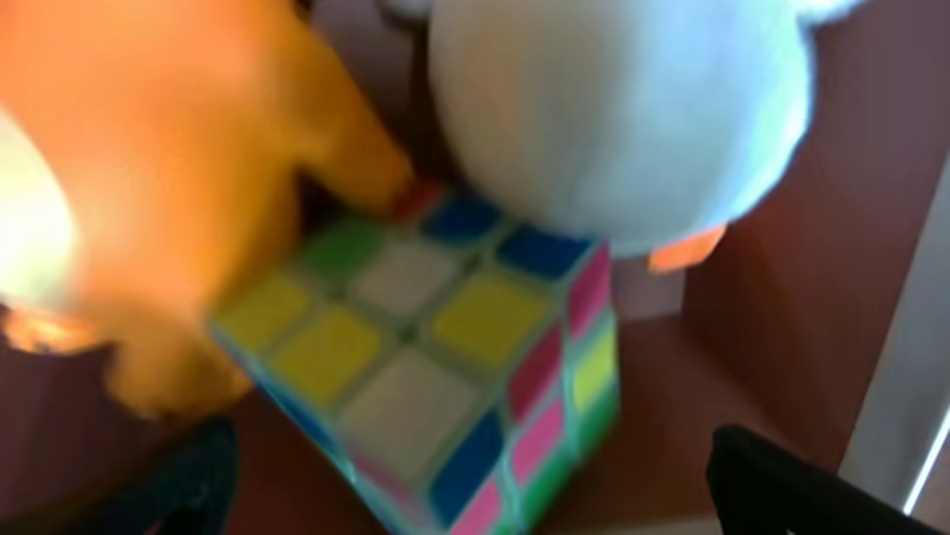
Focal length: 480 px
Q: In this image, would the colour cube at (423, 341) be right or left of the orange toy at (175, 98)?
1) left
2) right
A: 2
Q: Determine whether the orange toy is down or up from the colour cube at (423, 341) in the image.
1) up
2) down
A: 1
